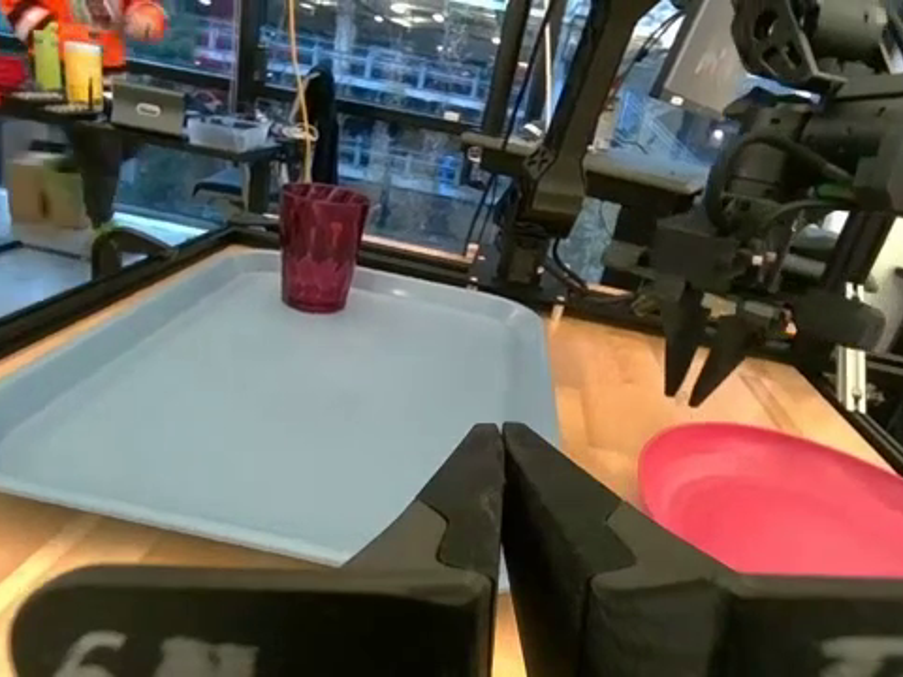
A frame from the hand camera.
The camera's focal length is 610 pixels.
The pink plate located at (787, 508) should sit in the middle of the final image. Adding canvas is not allowed, only trimming: which side, right or left?
(a) right (b) left
-> (b)
Panning which way, right or left, would bring the tray located at (243, 422) through the centre of the view before it exits?
(a) left (b) right
-> (a)
